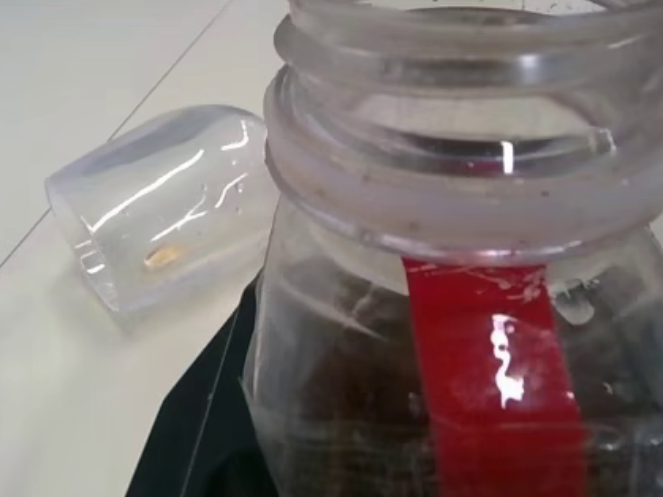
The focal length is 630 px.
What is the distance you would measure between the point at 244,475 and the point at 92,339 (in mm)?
212

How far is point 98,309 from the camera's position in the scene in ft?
0.886

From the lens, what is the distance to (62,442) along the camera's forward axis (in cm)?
22.3

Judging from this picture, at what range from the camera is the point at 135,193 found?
241mm

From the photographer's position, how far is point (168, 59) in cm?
46.8

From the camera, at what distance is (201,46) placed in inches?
19.03

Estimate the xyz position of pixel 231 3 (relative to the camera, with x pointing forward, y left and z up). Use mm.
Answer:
(576, 90, 225)

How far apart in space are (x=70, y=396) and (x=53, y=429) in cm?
1.4

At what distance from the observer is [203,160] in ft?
0.821

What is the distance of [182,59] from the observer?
46.6 cm

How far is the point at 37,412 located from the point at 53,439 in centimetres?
1.5

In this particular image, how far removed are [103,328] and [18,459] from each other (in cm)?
5.8

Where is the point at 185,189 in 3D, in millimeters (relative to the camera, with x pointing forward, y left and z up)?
(248, 55, 23)

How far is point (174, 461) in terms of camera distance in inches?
2.47
